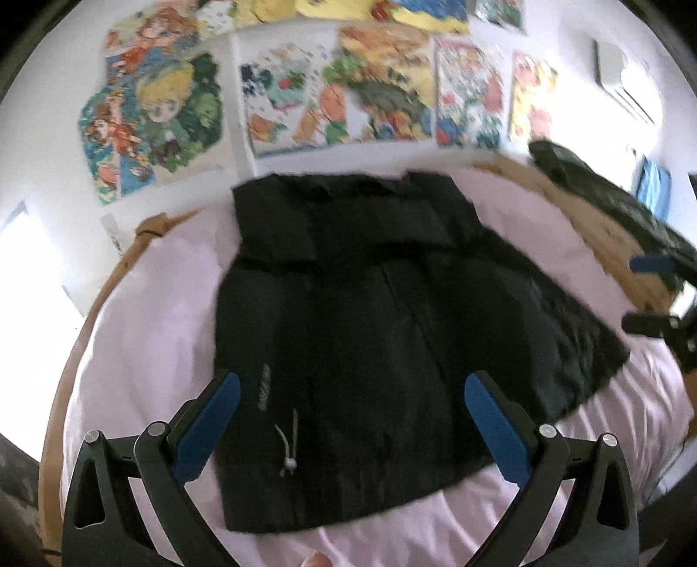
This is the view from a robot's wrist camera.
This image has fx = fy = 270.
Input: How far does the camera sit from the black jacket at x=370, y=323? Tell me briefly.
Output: Its depth is about 321 millimeters.
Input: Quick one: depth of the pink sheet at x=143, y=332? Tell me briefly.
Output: It's roughly 276 millimeters from the lens.
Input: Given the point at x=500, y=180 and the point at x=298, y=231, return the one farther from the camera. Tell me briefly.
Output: The point at x=500, y=180, by depth.
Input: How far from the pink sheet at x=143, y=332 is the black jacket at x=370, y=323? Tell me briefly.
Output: Best guess: 303 millimeters.
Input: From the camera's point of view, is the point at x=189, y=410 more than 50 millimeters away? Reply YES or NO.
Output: YES
